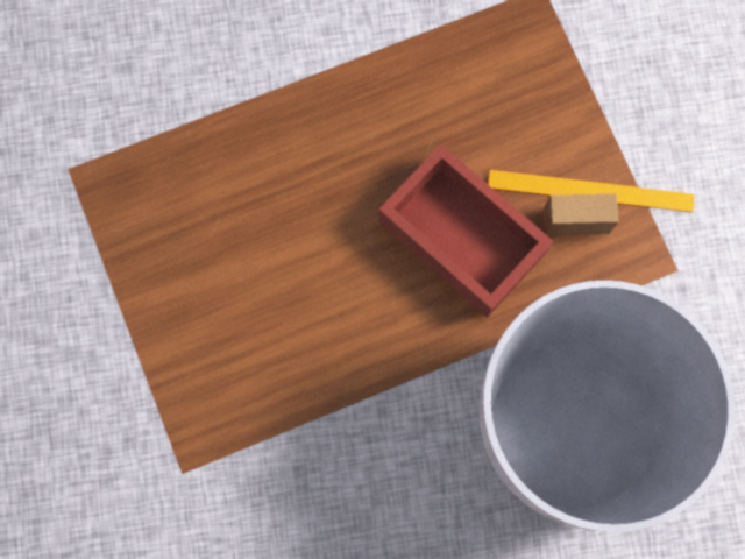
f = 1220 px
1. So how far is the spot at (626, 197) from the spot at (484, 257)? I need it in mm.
Approx. 126 millimetres
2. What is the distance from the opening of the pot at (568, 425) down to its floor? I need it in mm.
Approx. 141 millimetres
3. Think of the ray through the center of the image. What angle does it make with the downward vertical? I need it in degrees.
Approx. 12°
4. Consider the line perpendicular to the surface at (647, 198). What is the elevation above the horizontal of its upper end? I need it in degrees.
Approx. 90°
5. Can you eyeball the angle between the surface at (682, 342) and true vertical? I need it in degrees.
Approx. 3°
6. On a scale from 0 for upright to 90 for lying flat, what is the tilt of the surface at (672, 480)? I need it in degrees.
Approx. 6°
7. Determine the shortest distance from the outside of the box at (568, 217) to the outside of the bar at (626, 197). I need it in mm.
Approx. 4 millimetres
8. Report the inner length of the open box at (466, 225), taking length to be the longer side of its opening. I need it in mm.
Approx. 99 millimetres
